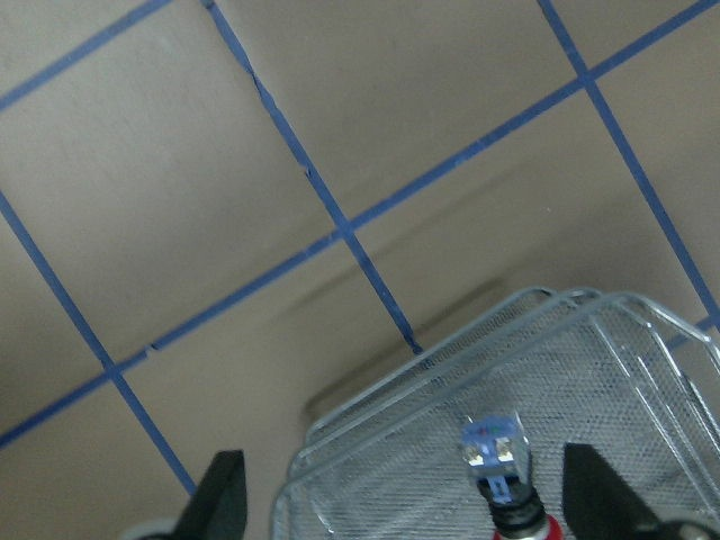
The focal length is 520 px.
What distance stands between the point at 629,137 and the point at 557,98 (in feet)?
0.233

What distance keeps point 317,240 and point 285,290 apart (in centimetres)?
5.3

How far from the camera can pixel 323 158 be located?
44.5 centimetres

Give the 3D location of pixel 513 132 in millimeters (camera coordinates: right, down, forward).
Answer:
(125, -115, 444)

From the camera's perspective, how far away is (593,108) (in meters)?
0.443

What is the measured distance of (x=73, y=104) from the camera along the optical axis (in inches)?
17.37

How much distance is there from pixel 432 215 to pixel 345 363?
0.496 feet

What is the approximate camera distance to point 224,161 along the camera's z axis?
0.446 meters

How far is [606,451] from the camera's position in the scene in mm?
452

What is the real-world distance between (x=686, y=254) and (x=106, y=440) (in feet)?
1.776

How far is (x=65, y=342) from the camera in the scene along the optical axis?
45.9 cm

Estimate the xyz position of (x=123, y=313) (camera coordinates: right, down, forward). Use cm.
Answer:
(-21.4, 4.1, 45.7)

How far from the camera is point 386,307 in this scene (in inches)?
17.98

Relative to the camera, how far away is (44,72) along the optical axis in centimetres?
43.9
